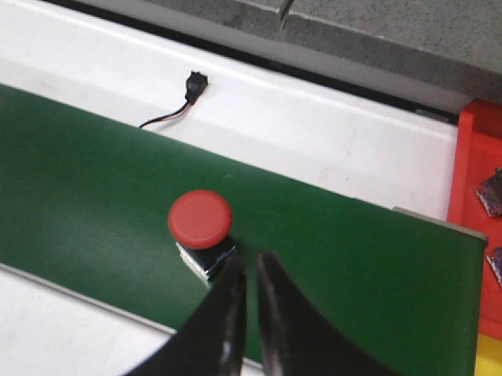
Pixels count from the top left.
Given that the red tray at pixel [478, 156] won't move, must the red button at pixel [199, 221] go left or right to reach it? right
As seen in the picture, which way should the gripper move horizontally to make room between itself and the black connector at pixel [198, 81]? right
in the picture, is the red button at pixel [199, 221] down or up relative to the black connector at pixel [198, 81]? down
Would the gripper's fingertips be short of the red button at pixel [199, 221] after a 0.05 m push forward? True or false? true
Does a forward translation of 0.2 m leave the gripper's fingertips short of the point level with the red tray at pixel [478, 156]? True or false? true
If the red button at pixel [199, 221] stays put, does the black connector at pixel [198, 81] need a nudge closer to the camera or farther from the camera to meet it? closer
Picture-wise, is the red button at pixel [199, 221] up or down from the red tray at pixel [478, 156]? down
